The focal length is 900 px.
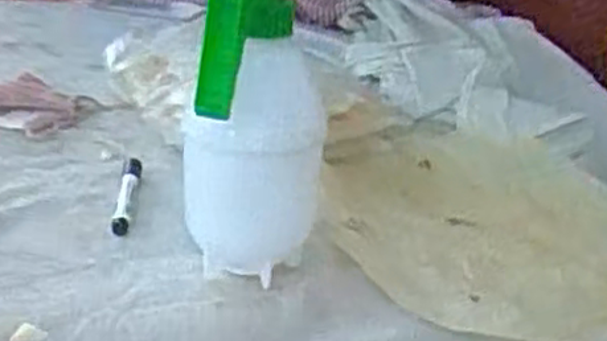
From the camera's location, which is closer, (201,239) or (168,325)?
(168,325)

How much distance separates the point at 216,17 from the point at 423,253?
0.280m

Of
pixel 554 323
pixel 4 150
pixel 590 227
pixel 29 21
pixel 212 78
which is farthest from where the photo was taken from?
pixel 29 21

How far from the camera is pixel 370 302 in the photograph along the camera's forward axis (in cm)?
68.6

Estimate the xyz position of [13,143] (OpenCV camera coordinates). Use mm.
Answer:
(-304, -28, 941)

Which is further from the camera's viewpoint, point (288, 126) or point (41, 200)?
point (41, 200)

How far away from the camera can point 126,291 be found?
2.279 feet

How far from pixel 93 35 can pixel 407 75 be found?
47.9 cm

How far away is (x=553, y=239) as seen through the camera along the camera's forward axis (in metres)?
0.799

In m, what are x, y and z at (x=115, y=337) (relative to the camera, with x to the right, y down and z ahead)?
(-0.134, 0.119, 0.642)

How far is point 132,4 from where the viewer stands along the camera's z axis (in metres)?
1.432

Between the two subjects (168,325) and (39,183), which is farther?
(39,183)

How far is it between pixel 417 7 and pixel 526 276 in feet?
2.466

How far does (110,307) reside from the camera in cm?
67.0

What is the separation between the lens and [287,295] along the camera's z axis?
2.301 ft

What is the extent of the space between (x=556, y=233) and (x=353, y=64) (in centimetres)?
32.4

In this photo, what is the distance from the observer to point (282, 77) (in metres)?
0.661

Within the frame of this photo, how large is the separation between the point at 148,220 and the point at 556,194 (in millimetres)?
391

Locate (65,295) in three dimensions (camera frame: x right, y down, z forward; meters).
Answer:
(-0.182, 0.096, 0.688)

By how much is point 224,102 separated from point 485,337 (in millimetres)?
262

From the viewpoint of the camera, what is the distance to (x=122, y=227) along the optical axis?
78.0 cm

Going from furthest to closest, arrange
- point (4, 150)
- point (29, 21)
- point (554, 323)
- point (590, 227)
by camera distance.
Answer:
point (29, 21) → point (4, 150) → point (590, 227) → point (554, 323)

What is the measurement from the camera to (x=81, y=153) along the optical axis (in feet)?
3.023
